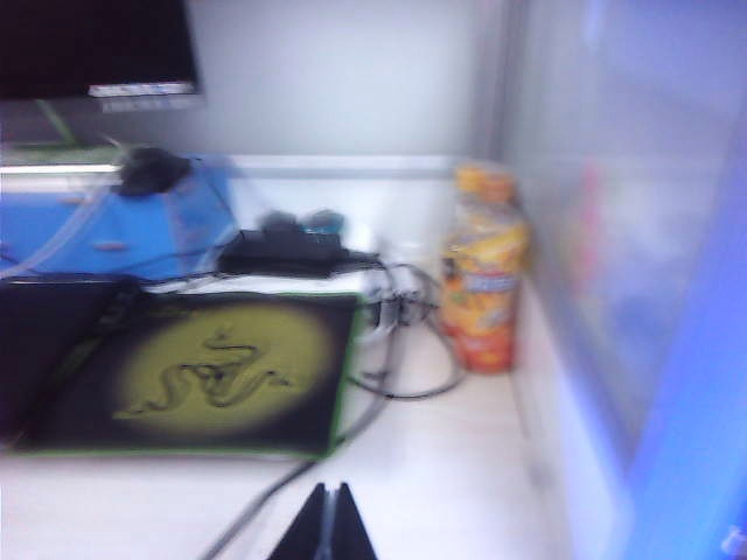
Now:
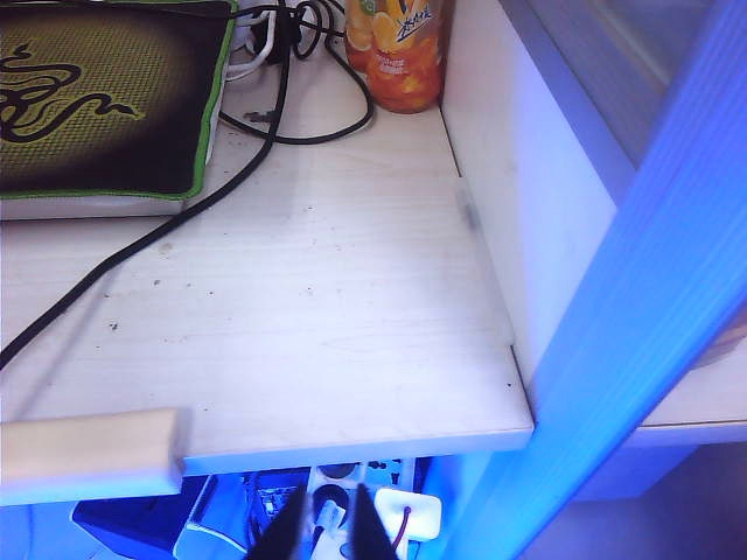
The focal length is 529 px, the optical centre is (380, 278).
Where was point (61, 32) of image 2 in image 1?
[245, 317]
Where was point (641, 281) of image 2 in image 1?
out of view
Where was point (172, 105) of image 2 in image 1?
[318, 381]
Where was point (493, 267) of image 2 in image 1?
[555, 525]
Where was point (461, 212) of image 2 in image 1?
[529, 471]
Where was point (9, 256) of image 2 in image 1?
[194, 486]
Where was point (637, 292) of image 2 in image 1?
out of view
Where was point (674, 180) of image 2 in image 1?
[646, 511]
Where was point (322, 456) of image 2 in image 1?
out of view
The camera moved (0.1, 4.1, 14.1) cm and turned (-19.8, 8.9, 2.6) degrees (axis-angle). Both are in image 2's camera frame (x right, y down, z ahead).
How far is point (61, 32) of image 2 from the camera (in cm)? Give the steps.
Same point in image 1: (245, 317)
Lens distortion: small
Without the rotation = (245, 317) rotated by (19.8, -8.9, -2.6) degrees = (144, 136)
Shift in y = 136 - 32 = 104 px
Pixels from centre = 136 - 278 = -142 px
Depth = (focal length × move down - pixels from centre × move ahead) / shift = (529 × 4.1 - (-142) × 14.1) / 104 = (2168.9 - (-2002.2)) / 104 = 4171.1 / 104 = 40.1 cm
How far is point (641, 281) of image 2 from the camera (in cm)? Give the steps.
Same point in image 1: out of view, so can't triangulate
Estimated depth ≈ 18.5 cm
